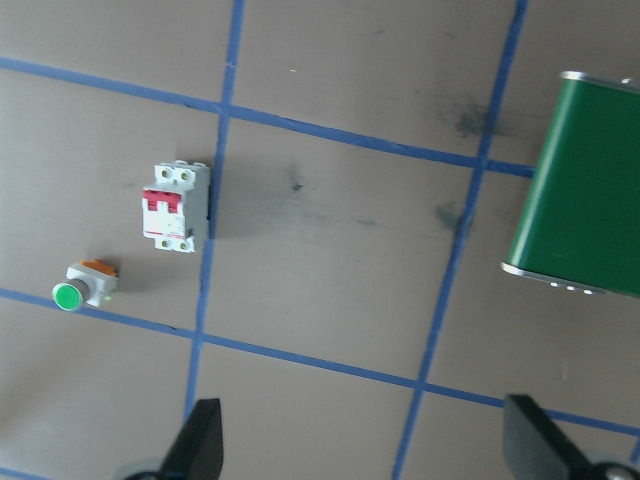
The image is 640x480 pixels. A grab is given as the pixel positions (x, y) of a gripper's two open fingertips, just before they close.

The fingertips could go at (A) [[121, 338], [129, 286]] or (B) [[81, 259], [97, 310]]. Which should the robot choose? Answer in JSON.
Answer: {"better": "B", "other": "misses"}

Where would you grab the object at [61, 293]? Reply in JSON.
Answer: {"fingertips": [[81, 309], [93, 260]]}

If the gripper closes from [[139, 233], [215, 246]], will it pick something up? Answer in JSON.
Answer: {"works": true}

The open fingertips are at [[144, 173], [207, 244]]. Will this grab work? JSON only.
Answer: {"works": true}

